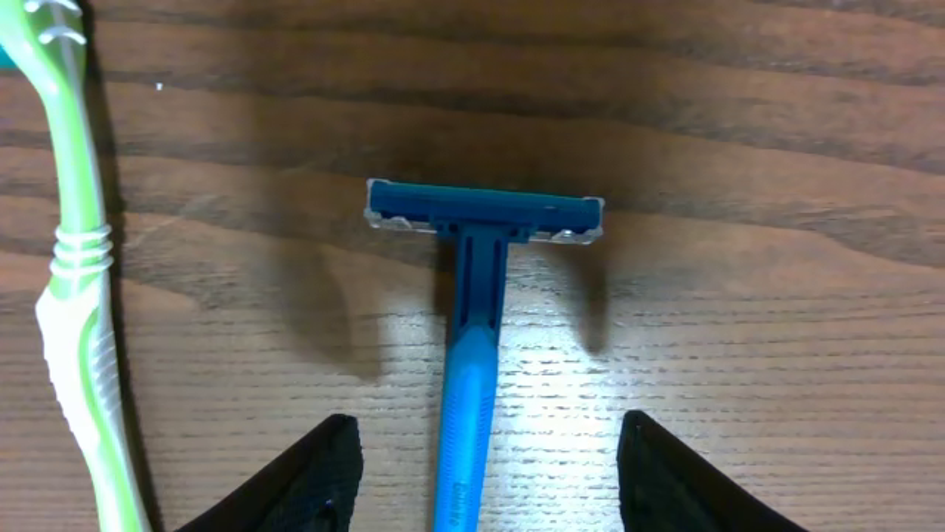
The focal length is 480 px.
Operator: If a marble started at the green toothbrush at (74, 281) and rolled straight toward the left edge of the photo, would it cross the photo's centre line?
Robot: no
Operator: If the gripper needs to reach the green toothbrush at (74, 281), does it go right or left from the camera's viewpoint?
Robot: left
